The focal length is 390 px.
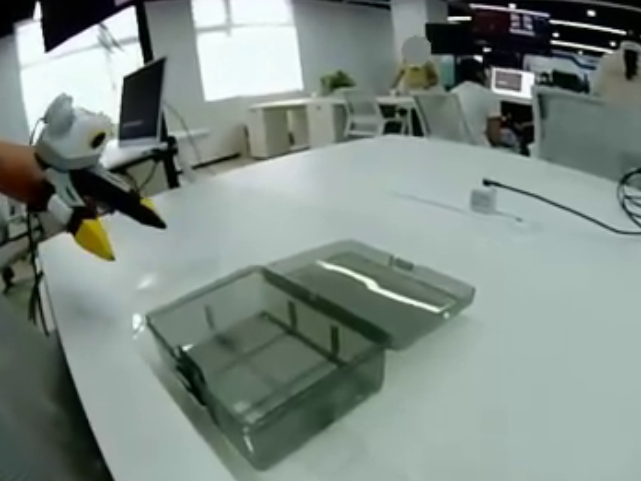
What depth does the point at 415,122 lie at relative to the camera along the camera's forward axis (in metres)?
3.714

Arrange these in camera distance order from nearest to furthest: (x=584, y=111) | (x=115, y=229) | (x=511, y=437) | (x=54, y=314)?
(x=511, y=437) → (x=54, y=314) → (x=115, y=229) → (x=584, y=111)

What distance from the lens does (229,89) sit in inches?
203.60

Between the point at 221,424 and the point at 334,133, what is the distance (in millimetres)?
4033

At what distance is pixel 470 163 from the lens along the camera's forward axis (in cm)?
94.2

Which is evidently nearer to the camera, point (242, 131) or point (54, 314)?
point (54, 314)

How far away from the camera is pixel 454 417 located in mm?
231

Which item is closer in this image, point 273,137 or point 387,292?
point 387,292

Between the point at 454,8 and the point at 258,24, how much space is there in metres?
3.157

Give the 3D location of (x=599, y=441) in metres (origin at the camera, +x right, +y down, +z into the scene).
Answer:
(0.196, 0.123, 0.189)

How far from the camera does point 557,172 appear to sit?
89.4 centimetres

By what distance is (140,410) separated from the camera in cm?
25.6

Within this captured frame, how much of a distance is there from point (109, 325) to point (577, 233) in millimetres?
654

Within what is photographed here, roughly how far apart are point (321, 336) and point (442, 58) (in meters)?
4.093

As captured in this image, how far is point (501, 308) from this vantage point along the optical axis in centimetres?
34.5

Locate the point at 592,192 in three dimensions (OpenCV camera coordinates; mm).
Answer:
(616, -145, 734)

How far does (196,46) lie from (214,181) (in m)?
4.827

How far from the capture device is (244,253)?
1.660ft

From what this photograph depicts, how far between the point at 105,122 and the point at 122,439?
13.21 inches

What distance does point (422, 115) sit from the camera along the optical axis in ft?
7.584

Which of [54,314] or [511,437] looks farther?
[54,314]

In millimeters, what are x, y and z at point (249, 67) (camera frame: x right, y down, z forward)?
(-983, -2586, 5265)

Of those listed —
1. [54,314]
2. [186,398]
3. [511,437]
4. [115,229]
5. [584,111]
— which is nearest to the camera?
[511,437]
